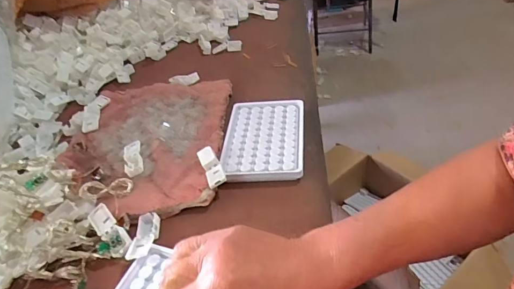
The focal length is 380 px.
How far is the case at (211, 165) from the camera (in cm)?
41.7
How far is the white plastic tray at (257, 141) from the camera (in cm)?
46.3
